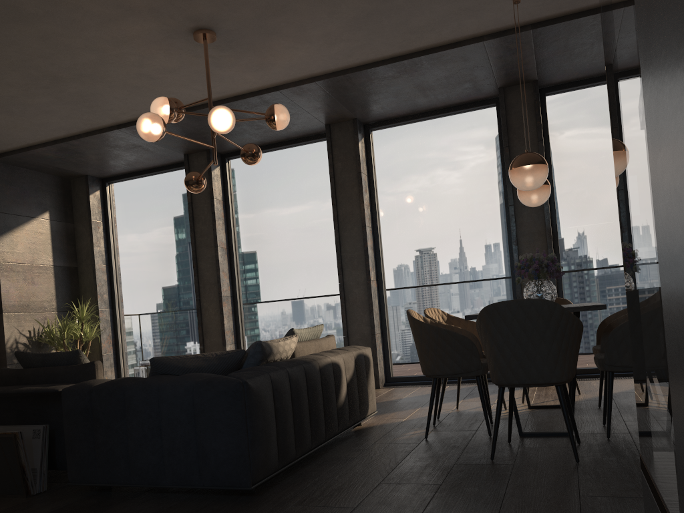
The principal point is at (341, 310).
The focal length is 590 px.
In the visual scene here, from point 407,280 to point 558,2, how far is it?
311 centimetres

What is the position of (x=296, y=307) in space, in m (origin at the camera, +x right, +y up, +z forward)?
(-0.56, 0.04, 7.17)

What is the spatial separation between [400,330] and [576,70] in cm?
318

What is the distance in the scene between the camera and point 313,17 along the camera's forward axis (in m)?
4.38

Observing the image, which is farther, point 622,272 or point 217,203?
point 217,203

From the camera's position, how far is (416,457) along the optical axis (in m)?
3.32

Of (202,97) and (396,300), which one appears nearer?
(202,97)

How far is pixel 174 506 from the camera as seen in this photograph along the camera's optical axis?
9.11 feet

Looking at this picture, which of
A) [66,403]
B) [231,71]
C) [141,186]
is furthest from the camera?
[141,186]

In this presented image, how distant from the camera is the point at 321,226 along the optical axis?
277 inches

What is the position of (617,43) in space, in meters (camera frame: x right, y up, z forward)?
(0.33, 0.32, 0.70)

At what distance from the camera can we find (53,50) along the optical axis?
454 centimetres

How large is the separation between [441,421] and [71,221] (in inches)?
239

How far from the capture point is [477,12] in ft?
14.8

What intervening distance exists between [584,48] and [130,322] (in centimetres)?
629

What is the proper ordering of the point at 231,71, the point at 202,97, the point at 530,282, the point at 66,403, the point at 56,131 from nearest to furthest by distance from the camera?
1. the point at 66,403
2. the point at 530,282
3. the point at 231,71
4. the point at 202,97
5. the point at 56,131

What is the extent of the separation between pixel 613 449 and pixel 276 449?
1773 mm

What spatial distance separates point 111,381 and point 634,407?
351cm

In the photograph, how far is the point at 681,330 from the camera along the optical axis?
0.46 m

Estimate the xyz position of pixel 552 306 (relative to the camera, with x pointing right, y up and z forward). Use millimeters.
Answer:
(1038, 21, 2906)

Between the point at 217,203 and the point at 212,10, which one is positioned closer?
the point at 212,10

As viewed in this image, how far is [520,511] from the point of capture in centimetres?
232

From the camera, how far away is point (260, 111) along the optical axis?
239 inches
